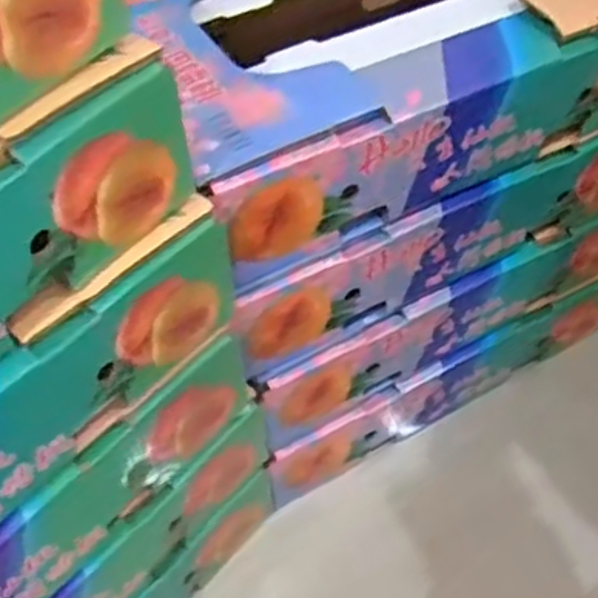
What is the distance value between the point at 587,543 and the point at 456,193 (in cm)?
34.3

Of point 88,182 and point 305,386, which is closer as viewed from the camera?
point 88,182

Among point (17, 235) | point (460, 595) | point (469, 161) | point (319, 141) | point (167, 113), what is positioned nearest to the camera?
point (17, 235)

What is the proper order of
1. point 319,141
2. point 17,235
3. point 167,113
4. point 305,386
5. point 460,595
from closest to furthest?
point 17,235 < point 167,113 < point 319,141 < point 305,386 < point 460,595

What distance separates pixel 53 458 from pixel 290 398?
23.2 cm

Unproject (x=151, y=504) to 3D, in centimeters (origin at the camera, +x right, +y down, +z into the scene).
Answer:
(-9.9, 13.9, 58.8)

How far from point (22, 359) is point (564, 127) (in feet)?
1.38

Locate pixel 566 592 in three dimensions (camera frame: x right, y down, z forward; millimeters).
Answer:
(228, 251, 724)

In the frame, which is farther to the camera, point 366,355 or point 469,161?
point 366,355

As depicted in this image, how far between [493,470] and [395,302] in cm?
22.2

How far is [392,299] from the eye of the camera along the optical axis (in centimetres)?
66.2

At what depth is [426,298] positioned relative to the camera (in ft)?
2.24

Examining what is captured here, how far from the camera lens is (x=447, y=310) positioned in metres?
0.71

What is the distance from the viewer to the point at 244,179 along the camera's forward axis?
1.674 ft

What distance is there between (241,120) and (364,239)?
0.425 feet

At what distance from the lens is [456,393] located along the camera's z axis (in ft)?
2.63

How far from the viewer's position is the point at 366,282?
62.9 cm

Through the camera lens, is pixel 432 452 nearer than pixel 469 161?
No

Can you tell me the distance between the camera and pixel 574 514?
0.76 metres

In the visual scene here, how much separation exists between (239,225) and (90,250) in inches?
4.47

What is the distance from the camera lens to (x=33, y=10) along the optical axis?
364mm

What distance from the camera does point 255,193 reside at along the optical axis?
51.8cm

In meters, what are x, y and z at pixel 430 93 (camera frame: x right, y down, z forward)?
(0.084, -0.131, 0.555)
